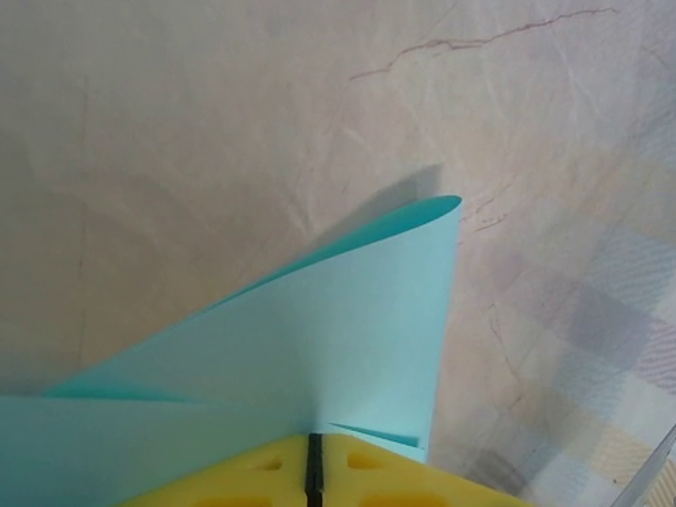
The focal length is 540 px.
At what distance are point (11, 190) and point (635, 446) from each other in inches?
19.36

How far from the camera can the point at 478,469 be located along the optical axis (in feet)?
0.55

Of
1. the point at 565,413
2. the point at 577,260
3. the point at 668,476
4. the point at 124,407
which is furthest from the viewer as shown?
the point at 668,476

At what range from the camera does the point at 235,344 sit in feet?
0.23

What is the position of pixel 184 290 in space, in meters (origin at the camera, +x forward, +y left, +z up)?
(0.061, 0.018, -0.004)

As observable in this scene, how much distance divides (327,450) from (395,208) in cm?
3.8

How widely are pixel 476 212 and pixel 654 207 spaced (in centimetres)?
11.8

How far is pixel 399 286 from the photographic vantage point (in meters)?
0.09

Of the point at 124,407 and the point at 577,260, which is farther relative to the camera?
the point at 577,260

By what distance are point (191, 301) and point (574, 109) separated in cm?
9.1

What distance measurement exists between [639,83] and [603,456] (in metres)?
0.27

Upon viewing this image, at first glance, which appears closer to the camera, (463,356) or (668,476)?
(463,356)

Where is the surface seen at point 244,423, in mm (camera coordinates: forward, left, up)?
(77, 14, -25)

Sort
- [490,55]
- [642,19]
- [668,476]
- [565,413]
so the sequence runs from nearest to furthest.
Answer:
[490,55] < [642,19] < [565,413] < [668,476]

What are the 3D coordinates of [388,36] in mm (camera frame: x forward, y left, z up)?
(68, -6, 28)

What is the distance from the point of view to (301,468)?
0.242 ft

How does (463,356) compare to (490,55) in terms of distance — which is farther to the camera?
(463,356)

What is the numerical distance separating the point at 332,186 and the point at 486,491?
0.04 meters

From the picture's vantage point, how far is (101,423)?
60 mm

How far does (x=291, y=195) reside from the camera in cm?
6.7

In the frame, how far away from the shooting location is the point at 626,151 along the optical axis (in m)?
0.15

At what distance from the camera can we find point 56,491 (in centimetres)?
5.9

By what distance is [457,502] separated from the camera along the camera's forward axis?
65 millimetres
